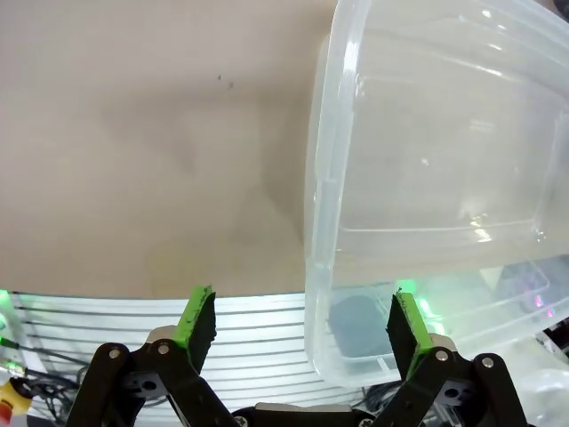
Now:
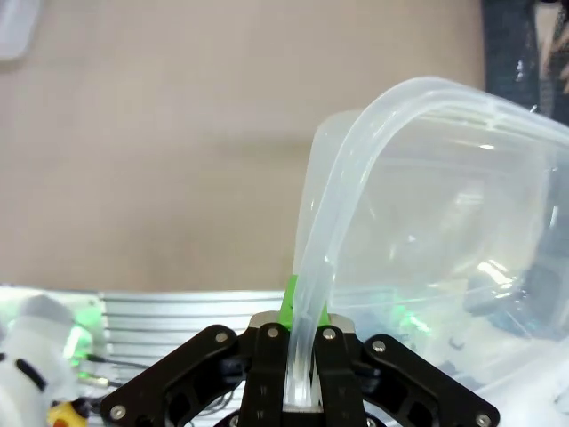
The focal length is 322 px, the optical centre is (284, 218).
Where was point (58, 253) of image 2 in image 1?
out of view
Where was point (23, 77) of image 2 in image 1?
out of view
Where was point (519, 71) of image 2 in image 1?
out of view
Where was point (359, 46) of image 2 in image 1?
out of view
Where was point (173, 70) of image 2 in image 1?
out of view
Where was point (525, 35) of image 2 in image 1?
out of view
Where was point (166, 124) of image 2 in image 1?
out of view
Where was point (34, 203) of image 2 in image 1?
out of view
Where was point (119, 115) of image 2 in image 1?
out of view
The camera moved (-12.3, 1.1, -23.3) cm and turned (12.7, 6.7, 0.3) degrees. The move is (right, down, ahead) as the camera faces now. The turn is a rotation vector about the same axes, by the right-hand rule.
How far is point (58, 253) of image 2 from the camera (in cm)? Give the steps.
In image 1: out of view, so can't triangulate
Depth ≈ 33.4 cm
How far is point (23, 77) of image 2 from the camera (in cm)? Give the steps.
In image 1: out of view, so can't triangulate
Depth ≈ 27.3 cm
